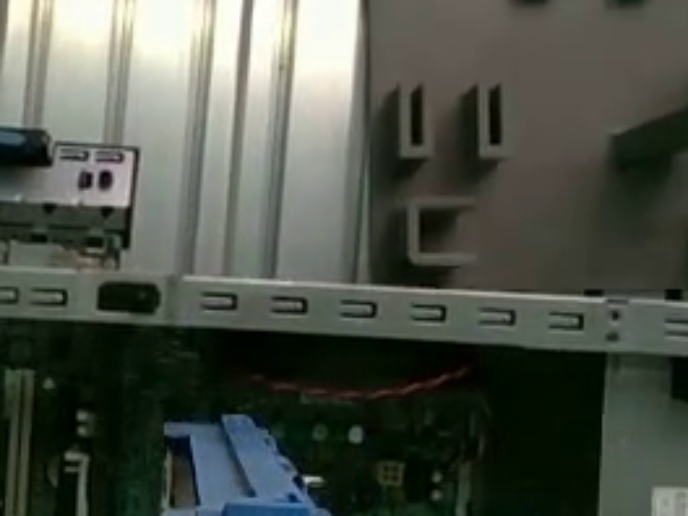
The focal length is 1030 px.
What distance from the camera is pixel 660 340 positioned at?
1.126ft

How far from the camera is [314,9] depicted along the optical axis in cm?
51.1

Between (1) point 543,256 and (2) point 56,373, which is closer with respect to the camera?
(2) point 56,373

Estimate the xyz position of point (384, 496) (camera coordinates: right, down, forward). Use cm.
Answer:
(1.8, 11.0, 48.1)

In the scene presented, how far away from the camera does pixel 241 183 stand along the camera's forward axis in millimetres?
500

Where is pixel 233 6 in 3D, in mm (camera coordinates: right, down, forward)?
(-55, -122, 505)

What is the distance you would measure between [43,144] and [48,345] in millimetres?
137

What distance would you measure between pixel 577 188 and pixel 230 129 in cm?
16.8

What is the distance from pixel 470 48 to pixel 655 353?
0.714 ft

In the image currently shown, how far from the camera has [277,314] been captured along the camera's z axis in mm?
324

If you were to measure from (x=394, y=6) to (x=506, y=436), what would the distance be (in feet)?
0.69

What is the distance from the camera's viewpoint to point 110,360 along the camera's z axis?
0.46 metres

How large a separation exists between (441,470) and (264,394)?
89mm

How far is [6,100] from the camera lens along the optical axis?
484 mm

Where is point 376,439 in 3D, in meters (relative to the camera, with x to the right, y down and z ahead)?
(0.014, 0.084, 0.482)

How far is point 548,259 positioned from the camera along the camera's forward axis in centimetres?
51.2

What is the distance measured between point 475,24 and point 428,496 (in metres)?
0.23

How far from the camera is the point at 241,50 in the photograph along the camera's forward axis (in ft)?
1.65

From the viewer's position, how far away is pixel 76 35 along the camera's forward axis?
19.36 inches
